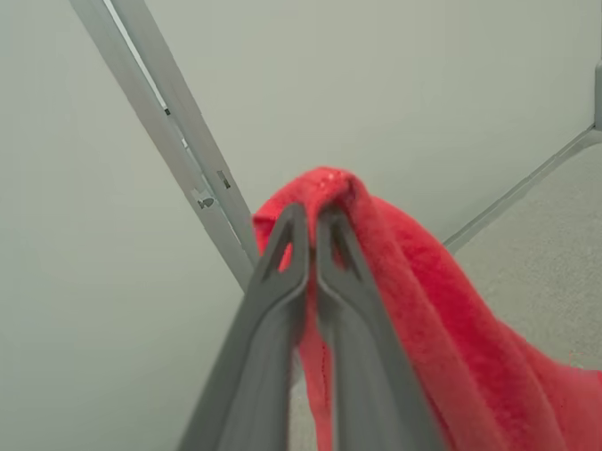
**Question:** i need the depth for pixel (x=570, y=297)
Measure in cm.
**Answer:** 44.5 cm

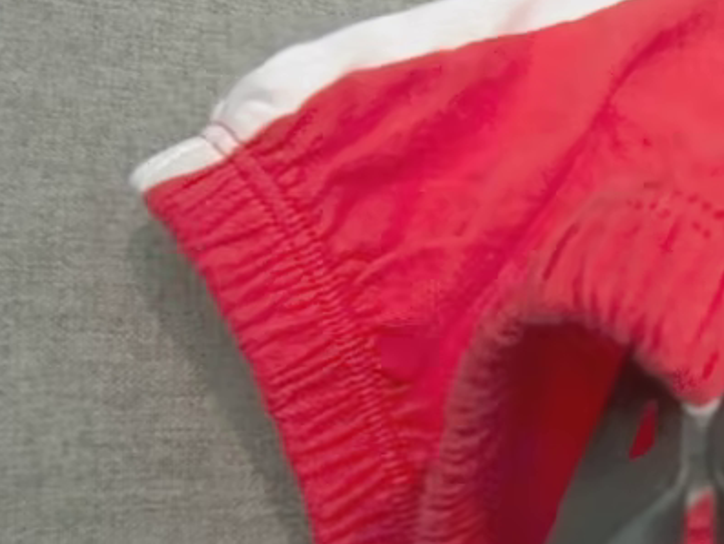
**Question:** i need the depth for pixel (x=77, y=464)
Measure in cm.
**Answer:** 16.6 cm

